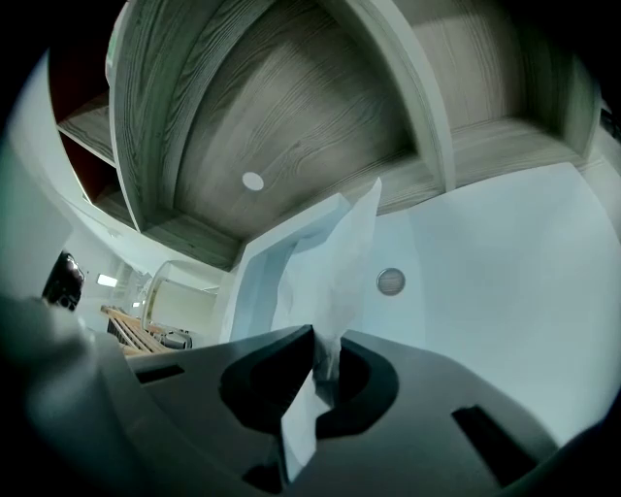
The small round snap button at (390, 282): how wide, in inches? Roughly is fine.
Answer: approximately 1 in
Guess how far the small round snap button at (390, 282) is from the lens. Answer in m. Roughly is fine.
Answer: approximately 0.14 m
